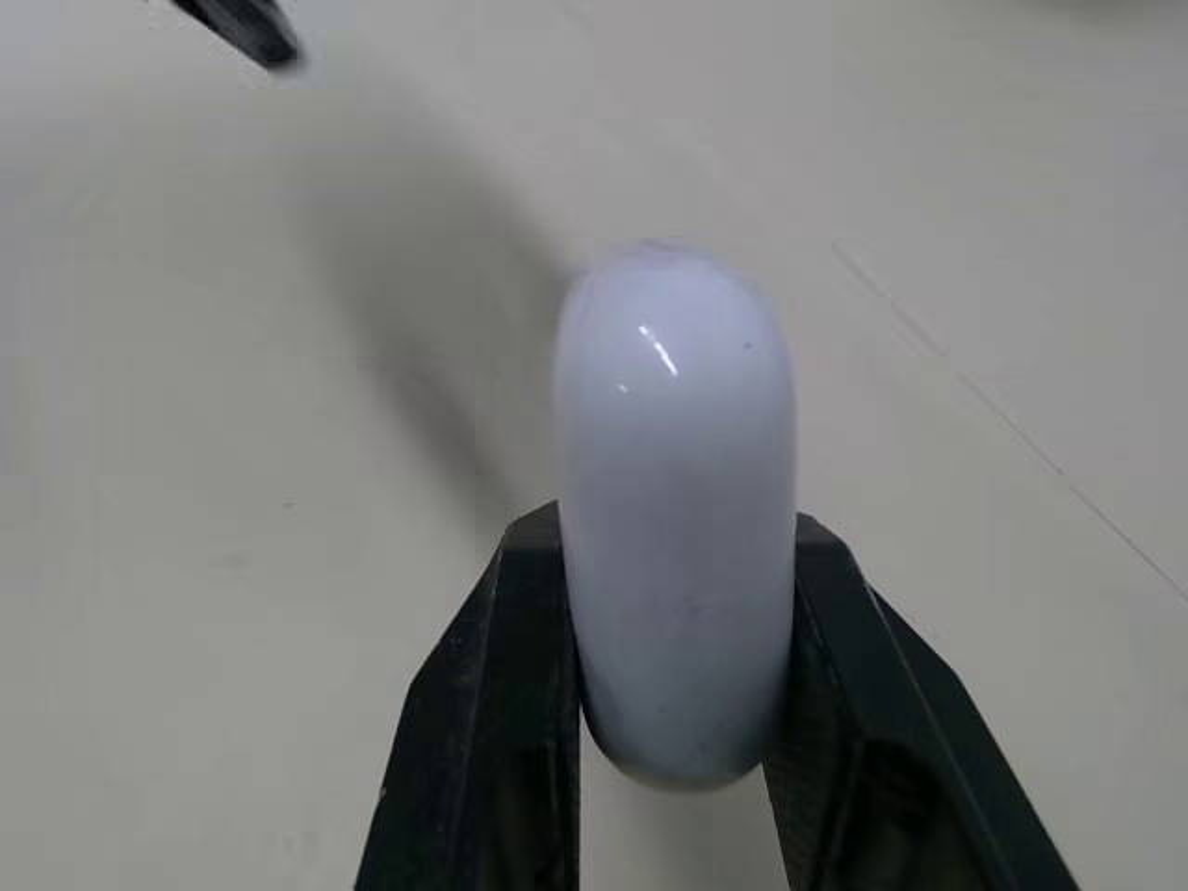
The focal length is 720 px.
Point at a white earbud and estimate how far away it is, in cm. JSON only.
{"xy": [674, 413], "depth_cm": 5.9}
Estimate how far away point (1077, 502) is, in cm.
21.9
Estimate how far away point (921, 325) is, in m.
0.250
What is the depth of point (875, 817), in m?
0.059
